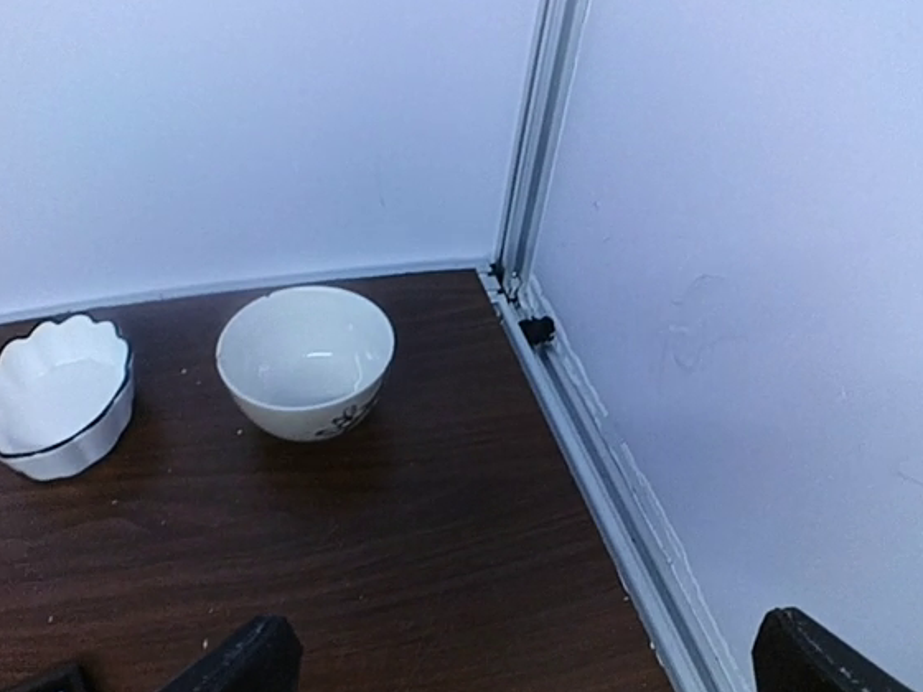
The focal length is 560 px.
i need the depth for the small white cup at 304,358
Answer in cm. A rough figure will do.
38 cm

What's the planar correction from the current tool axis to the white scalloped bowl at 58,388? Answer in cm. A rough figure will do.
left 36 cm, down 7 cm

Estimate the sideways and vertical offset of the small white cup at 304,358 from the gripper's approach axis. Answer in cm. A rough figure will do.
left 16 cm, down 7 cm

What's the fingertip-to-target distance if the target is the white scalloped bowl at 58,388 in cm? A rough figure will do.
43 cm

